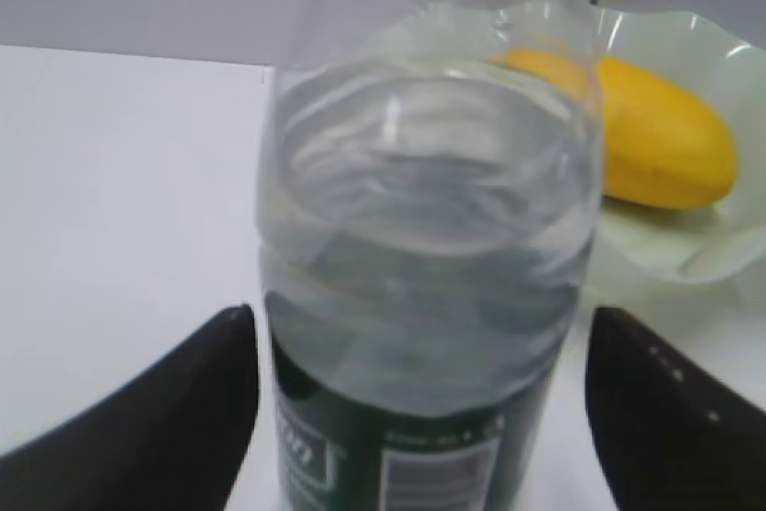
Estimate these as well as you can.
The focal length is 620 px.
In this camera frame, the fingers aim at the plate at pixel column 762, row 68 once they move up.
The z-distance from the camera to the mango at pixel column 661, row 144 is 252 millimetres.
Relative to the gripper, the mango at pixel column 661, row 144 is on the right.
The approach depth from the fingertips to the plate at pixel column 762, row 68 is about 202 millimetres.
To line up with the plate at pixel column 762, row 68, the gripper must shift right.
